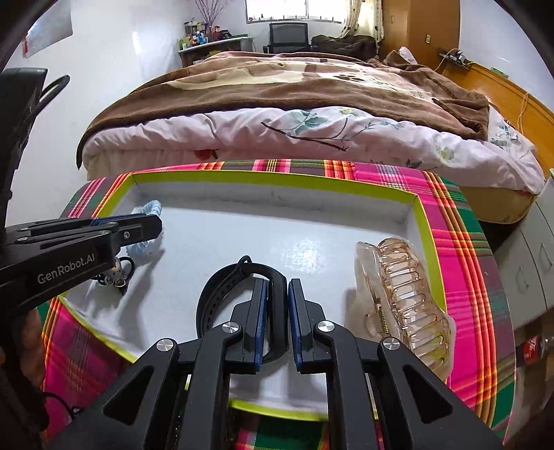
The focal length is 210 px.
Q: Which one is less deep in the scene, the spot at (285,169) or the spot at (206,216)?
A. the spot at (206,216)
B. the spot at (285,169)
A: A. the spot at (206,216)
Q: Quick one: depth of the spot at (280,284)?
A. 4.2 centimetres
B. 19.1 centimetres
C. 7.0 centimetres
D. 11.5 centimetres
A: D. 11.5 centimetres
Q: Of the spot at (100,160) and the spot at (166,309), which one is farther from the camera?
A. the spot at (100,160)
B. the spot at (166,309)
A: A. the spot at (100,160)
